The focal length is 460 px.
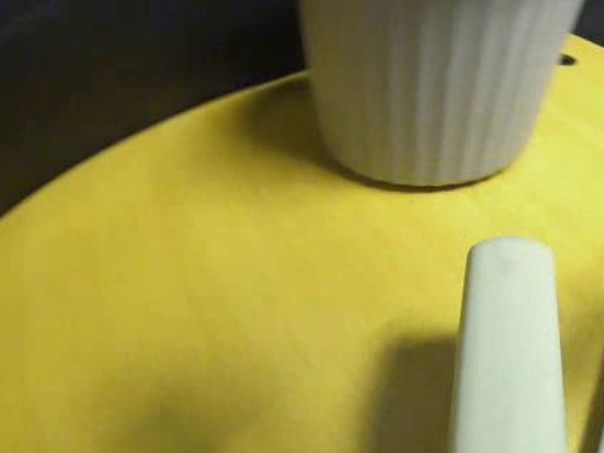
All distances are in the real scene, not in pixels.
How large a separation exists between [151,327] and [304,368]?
11.0cm

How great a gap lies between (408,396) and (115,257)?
245 mm

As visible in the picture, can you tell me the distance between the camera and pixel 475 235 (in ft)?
0.879

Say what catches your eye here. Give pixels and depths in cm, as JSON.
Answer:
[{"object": "broom", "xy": [508, 415], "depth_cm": 10.1}, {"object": "table", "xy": [162, 357], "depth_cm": 25.4}]

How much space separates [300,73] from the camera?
1.632 feet

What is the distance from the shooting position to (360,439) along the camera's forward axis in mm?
190

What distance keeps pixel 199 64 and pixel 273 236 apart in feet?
0.821

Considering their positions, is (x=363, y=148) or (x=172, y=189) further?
(x=172, y=189)

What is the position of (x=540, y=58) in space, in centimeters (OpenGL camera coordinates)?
(11.9, 11.7, -22.1)

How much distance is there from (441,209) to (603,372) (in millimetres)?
158

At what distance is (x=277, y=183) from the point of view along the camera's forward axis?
13.62 inches

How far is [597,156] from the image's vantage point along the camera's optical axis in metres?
0.307

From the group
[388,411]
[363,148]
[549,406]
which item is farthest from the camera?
[363,148]

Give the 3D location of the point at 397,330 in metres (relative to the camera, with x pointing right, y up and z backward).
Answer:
(0.049, -0.062, -0.229)

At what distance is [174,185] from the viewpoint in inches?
14.89

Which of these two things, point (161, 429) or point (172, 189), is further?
point (172, 189)

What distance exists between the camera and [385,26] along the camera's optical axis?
0.216 m

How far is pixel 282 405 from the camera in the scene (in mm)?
213
